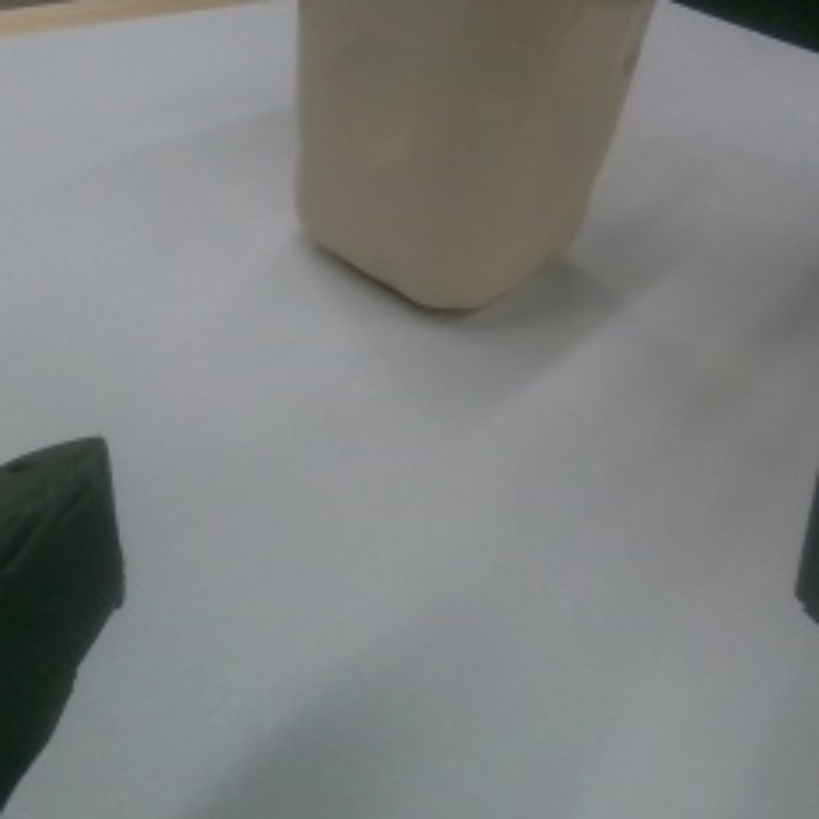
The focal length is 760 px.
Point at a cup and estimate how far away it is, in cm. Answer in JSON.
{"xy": [456, 141], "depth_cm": 19.7}
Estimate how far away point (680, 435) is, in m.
0.217
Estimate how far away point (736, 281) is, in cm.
28.1
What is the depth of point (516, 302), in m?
0.255
